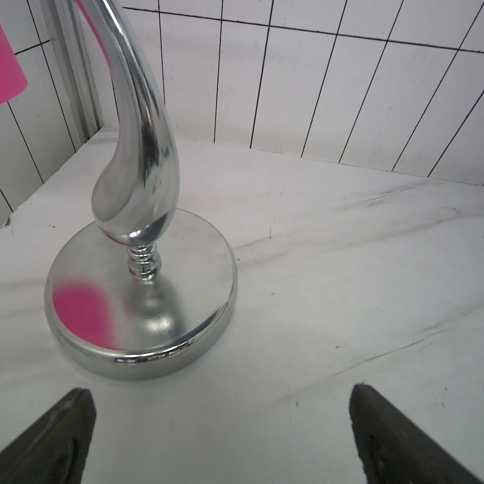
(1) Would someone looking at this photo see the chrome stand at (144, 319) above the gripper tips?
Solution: yes
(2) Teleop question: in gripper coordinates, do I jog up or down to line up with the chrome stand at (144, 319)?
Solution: down
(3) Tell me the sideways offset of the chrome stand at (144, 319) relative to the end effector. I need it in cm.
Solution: 4.3cm left
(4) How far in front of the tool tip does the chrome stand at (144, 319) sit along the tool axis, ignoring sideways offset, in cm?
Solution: around 7.8cm
